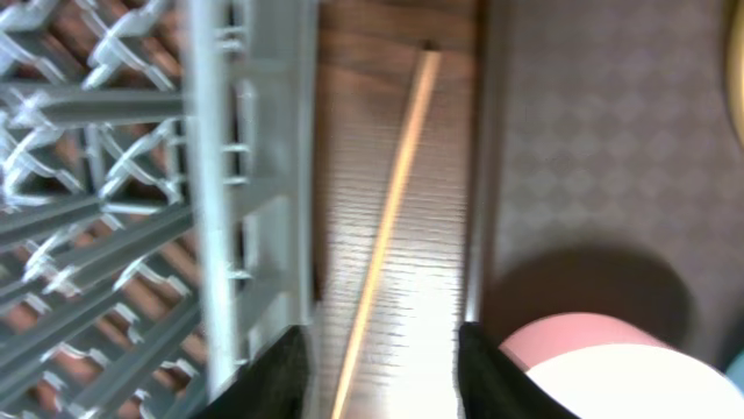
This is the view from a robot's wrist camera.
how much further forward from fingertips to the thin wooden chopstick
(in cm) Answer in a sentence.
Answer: The forward offset of the thin wooden chopstick from the gripper's fingertips along the gripper's pointing direction is 11.7 cm.
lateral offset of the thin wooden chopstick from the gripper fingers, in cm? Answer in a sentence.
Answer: The TCP must translate sideways to align with the thin wooden chopstick, by 2.5 cm to the right.
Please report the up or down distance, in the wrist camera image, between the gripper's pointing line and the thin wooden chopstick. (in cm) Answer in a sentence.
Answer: The TCP, moving up or down in the tool frame to center on the thin wooden chopstick, needs to go 5.4 cm up.
